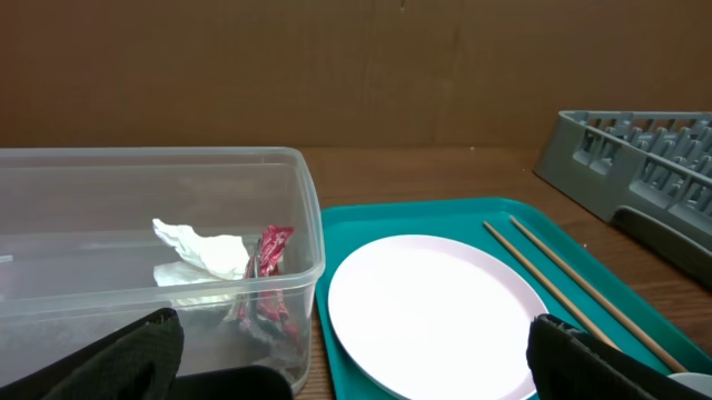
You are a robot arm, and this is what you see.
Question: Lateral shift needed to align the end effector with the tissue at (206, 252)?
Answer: Left 12.2cm.

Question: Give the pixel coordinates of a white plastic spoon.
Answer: Can't see any white plastic spoon.

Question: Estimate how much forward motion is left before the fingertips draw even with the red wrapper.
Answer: 17.0cm.

